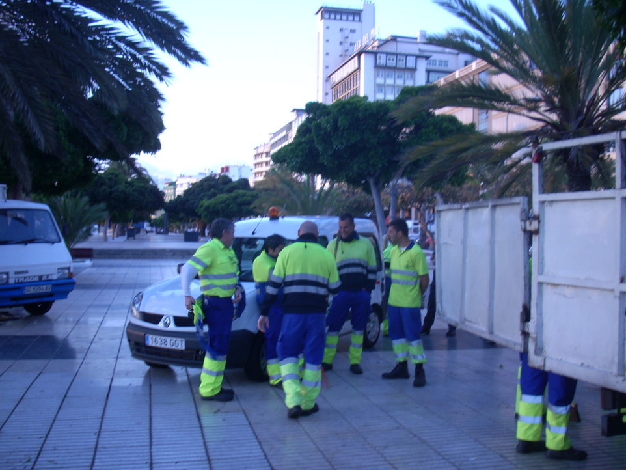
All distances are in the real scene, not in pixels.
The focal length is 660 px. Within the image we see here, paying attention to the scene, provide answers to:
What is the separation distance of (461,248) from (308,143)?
50.2 feet

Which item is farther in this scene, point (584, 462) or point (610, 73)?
point (610, 73)

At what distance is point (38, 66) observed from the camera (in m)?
8.16

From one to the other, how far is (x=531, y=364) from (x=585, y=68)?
18.6 feet

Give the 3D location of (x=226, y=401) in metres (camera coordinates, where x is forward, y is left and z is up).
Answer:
(6.65, 0.86, -1.67)

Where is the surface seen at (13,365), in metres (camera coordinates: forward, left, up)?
(8.19, 3.70, -1.61)

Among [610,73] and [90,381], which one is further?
[610,73]

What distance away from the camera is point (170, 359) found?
714 cm

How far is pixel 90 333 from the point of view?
416 inches

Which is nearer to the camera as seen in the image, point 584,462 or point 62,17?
point 584,462

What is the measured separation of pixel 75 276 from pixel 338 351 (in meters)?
13.5

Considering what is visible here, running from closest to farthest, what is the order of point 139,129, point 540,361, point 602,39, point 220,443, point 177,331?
point 540,361, point 220,443, point 177,331, point 602,39, point 139,129

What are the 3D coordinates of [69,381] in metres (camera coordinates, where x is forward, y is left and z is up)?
(7.42, 2.73, -1.64)

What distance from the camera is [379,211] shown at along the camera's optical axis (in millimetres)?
23572

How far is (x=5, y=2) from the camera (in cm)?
803

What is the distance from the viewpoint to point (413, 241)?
771cm

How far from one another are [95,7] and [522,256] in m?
6.26

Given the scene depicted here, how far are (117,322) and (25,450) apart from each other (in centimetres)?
659

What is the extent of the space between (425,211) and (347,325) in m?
42.4

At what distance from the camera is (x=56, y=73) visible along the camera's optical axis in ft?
27.3

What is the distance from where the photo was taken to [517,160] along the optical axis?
10333 mm

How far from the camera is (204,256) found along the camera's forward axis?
656 centimetres

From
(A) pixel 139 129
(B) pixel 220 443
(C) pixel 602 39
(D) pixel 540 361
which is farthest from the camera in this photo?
(A) pixel 139 129
